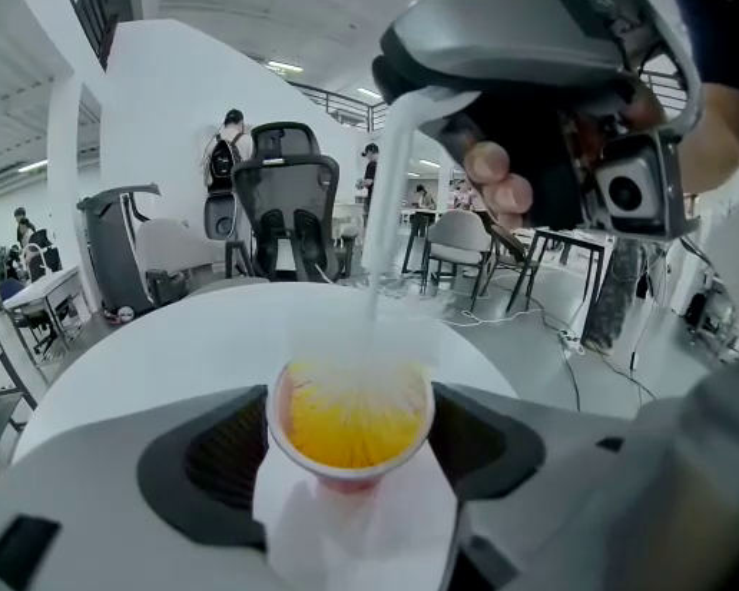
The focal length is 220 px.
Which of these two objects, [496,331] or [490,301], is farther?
[490,301]

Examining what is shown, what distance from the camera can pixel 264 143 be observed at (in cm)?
74.0

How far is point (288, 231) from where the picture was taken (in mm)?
973

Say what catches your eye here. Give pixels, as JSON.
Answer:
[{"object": "cup", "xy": [353, 418]}]

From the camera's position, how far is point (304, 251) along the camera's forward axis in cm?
106.3

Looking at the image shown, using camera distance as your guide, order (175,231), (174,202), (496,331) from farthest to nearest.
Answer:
(174,202) > (496,331) > (175,231)

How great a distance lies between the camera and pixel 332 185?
34.16 inches

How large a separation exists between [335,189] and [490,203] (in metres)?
0.93

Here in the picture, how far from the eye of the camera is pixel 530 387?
1011mm

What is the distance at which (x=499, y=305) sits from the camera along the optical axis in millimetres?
1900

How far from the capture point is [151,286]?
553mm

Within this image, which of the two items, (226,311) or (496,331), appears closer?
(226,311)

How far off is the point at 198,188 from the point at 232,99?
133.5 cm

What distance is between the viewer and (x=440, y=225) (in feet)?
4.97

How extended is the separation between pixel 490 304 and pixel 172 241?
2404mm

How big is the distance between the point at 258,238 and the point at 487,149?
1.14m

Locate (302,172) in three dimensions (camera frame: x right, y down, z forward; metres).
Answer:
(-0.281, -0.532, 0.817)

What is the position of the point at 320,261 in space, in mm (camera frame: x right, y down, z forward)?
(-261, -182, 1111)
